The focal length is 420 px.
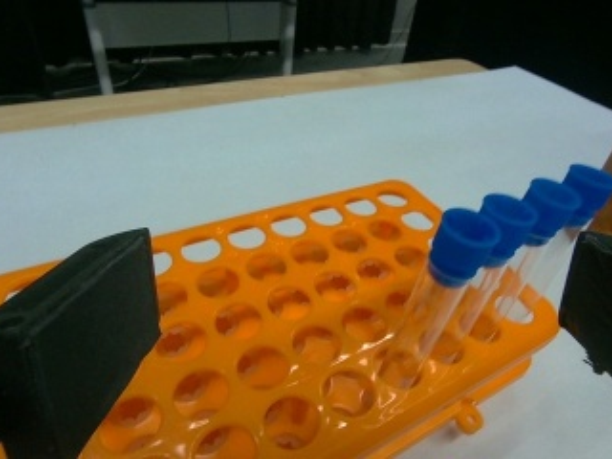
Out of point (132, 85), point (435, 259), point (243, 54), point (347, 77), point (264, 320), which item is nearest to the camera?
point (435, 259)

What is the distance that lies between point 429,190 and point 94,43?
1523mm

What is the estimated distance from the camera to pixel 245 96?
0.485 metres

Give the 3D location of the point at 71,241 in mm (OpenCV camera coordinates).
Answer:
(-142, 8, 255)

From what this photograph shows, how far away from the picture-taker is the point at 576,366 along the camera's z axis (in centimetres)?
22.0

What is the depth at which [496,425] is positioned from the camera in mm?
191

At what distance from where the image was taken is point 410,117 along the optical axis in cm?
44.2

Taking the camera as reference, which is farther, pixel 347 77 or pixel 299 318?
pixel 347 77

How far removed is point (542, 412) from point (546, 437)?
1.3 centimetres

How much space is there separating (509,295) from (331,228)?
0.294 feet

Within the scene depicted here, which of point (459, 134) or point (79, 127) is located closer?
point (79, 127)

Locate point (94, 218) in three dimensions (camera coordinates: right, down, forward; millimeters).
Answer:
(-136, -7, 272)

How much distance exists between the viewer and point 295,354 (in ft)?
0.512

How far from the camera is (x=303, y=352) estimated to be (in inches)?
6.42

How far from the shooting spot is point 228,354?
154 mm

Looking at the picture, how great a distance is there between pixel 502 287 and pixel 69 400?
14.7 centimetres

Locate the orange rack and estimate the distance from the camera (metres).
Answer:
[297,316], 0.177 metres

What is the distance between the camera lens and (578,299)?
8.1 centimetres
